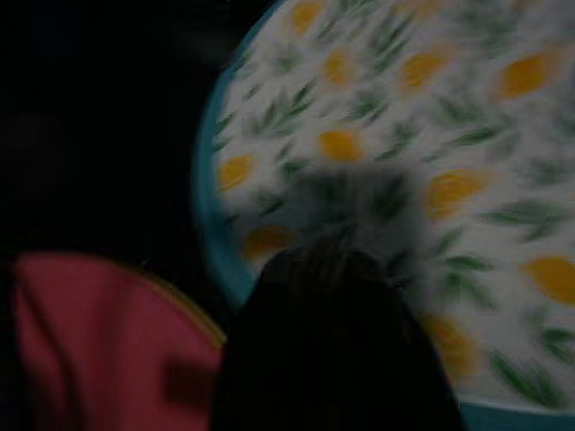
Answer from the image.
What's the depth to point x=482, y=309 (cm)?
Approximately 10.9 cm.

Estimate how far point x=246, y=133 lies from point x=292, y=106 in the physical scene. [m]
Approximately 0.025 m.

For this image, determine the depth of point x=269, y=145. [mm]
Approximately 161 mm.

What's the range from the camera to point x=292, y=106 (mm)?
Approximately 170 mm.

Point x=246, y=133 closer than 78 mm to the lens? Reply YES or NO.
NO.

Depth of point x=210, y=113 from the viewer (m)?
Approximately 0.171 m.

